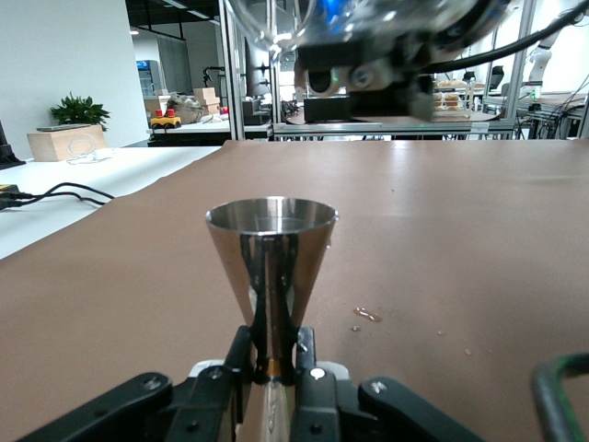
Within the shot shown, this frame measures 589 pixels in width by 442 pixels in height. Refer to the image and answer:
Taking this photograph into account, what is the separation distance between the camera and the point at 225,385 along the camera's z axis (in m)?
0.12

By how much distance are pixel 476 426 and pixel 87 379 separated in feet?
0.88

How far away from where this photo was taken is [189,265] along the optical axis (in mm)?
428

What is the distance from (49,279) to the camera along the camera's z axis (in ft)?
1.34

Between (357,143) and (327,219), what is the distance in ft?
3.72

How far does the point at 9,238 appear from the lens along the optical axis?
1.788 ft

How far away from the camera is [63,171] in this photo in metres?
1.02

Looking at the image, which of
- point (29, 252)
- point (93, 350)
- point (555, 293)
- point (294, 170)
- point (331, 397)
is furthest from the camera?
point (294, 170)

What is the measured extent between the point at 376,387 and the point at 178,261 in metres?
0.37

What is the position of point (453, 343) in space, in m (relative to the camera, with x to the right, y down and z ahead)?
(0.126, 0.095, 0.286)

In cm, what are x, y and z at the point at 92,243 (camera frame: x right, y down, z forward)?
(-29.1, 2.7, 50.3)

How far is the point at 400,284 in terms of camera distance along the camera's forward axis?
0.37m

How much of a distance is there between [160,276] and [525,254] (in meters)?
0.43

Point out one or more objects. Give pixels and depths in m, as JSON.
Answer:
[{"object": "metal measure", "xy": [271, 267], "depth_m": 0.111}]

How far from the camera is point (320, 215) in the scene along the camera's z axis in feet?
0.45

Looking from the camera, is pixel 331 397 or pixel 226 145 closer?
pixel 331 397

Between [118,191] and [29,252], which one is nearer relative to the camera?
[29,252]

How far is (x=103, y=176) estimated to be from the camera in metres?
0.93
